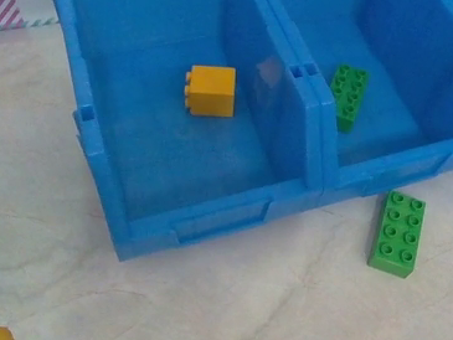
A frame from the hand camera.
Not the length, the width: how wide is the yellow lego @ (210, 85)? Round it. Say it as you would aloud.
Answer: Four centimetres.
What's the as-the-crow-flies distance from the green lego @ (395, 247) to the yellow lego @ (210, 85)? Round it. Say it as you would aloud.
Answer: Twenty-one centimetres.
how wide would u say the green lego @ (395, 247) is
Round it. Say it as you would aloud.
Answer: Three centimetres.
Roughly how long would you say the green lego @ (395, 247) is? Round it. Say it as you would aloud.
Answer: Six centimetres.
